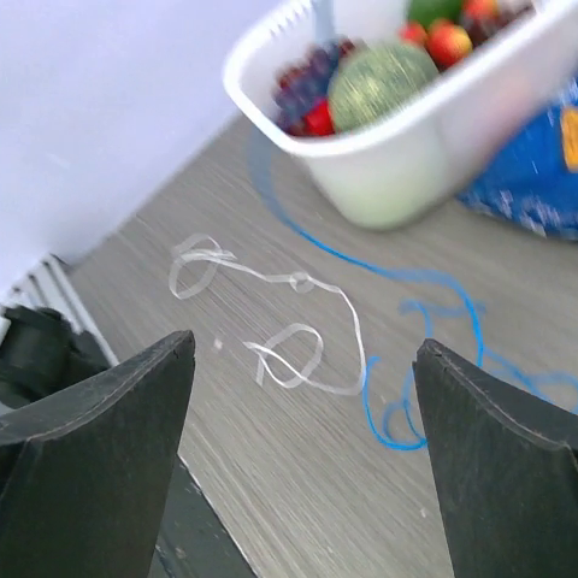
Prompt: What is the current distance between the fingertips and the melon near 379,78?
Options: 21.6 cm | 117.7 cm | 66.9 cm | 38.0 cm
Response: 38.0 cm

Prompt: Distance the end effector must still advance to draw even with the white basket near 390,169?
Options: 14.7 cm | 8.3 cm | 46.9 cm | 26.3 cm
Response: 26.3 cm

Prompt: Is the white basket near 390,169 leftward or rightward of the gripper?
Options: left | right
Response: right

